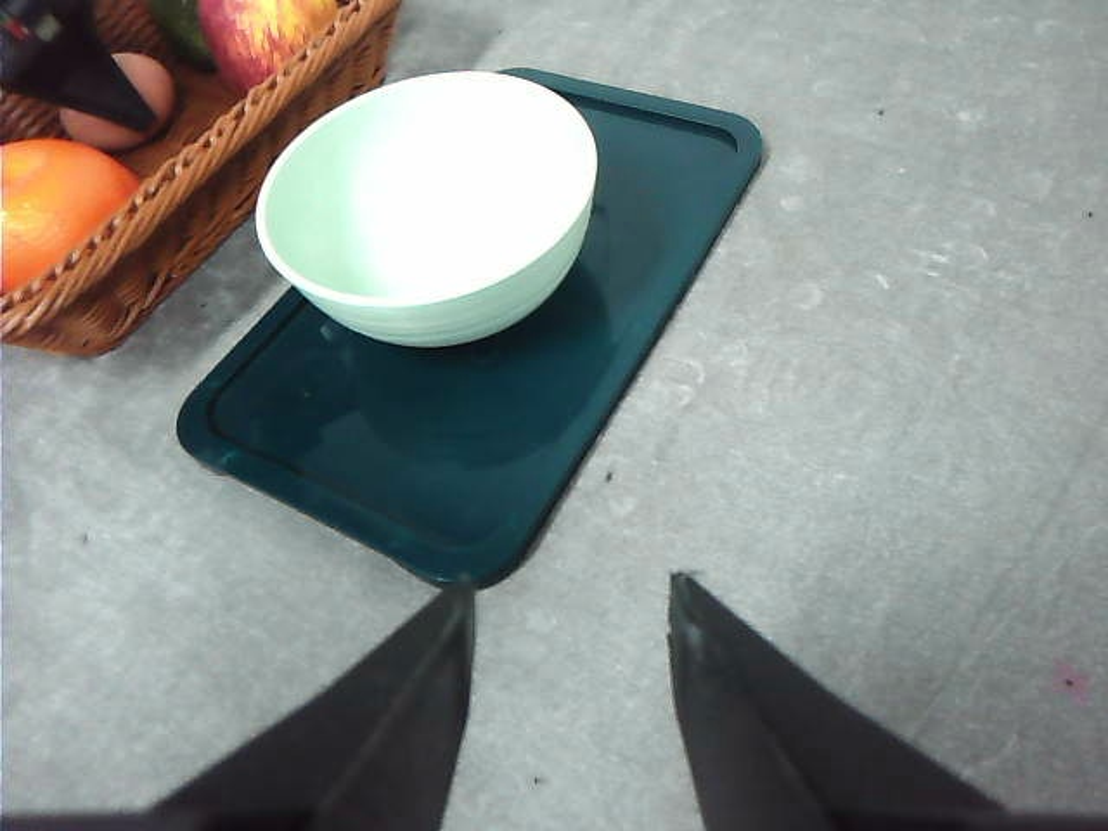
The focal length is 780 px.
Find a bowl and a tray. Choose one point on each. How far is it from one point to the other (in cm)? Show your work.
Bowl: at (425, 212), depth ≈ 35.6 cm
Tray: at (437, 454), depth ≈ 30.4 cm
Gap across the image ≈ 10.8 cm
Depth gap = 35.6 − 30.4 = 5.2 cm
Straight-line distance = √(gap across the image² + depth gap²) = √(10.8² + 5.2²) = 12.0 cm
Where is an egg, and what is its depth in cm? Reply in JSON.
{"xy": [148, 77], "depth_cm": 40.6}
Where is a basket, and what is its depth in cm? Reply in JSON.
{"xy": [205, 168], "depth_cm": 33.1}
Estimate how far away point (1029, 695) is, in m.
0.24
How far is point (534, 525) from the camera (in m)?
0.28
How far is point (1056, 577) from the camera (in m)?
0.26
